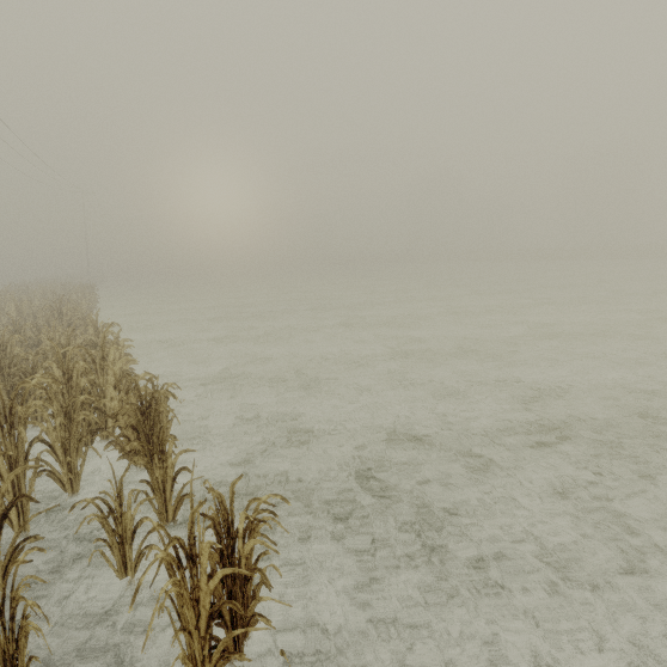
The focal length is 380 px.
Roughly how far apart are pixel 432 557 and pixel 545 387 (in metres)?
5.88

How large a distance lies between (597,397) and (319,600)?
7.08 m

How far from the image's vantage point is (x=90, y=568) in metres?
3.99

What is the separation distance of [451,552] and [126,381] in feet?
22.7

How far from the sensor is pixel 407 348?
12279 millimetres

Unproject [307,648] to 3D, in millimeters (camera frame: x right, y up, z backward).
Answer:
(-216, -2570, -3183)

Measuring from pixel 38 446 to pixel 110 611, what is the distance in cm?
442

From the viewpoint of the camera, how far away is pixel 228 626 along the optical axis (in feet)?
9.50

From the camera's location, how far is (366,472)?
5.61 metres

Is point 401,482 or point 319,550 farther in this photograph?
point 401,482

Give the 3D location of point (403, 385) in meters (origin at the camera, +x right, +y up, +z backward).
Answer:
(1.62, -1.21, -9.03)

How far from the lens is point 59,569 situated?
396 centimetres

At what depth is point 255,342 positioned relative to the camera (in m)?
14.0

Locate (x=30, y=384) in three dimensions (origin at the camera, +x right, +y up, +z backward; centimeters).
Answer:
(-358, -60, -439)

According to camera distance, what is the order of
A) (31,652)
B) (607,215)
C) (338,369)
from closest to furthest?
(31,652), (338,369), (607,215)

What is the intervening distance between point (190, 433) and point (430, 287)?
26.3m

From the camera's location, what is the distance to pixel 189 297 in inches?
1264

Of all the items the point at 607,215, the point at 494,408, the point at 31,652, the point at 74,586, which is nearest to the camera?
the point at 31,652

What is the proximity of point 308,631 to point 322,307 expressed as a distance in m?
18.5

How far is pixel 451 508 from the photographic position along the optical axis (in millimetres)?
4803

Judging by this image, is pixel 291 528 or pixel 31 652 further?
pixel 291 528

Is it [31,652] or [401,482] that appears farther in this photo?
[401,482]
